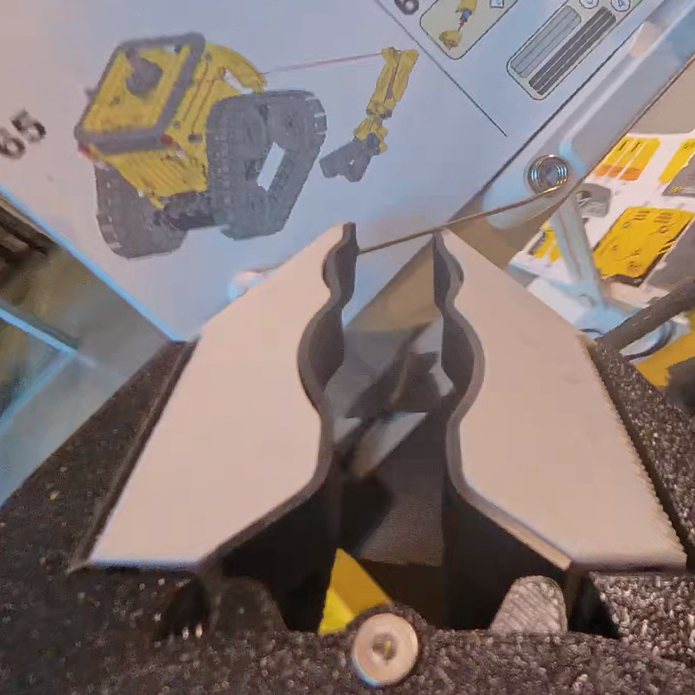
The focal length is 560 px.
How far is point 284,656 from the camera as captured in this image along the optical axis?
0.182 feet

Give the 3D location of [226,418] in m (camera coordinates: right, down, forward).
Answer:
(-0.017, 0.010, 0.085)

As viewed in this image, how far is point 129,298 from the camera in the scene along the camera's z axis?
0.510 ft

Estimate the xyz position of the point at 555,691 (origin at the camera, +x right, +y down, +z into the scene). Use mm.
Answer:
(19, 30, 51)

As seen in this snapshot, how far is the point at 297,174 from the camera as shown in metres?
0.151

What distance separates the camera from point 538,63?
0.145 metres

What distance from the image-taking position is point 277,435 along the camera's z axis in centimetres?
8.2

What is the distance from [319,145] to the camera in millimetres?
150

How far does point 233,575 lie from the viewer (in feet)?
0.224

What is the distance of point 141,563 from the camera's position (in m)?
0.068

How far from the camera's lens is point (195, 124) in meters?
0.148
